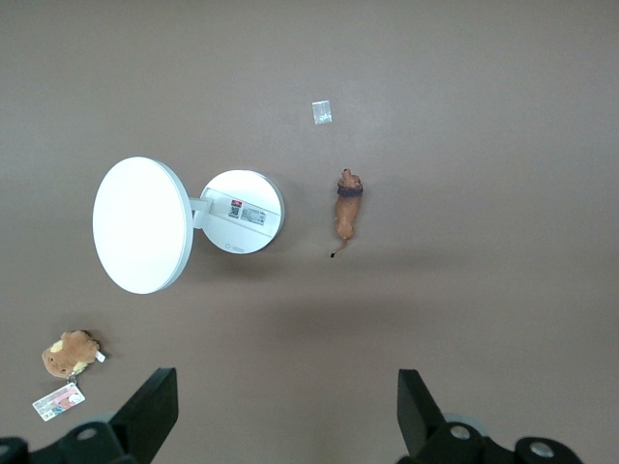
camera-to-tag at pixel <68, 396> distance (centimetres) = 62.1
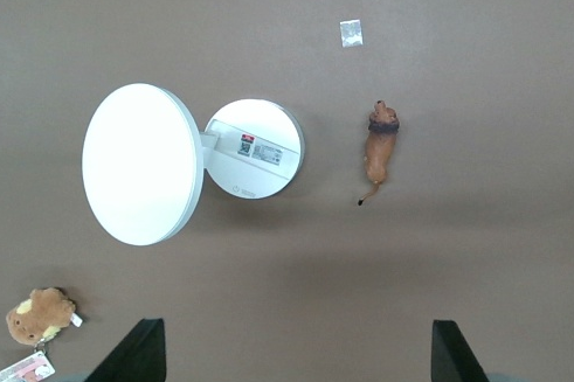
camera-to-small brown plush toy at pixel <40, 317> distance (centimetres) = 57.6
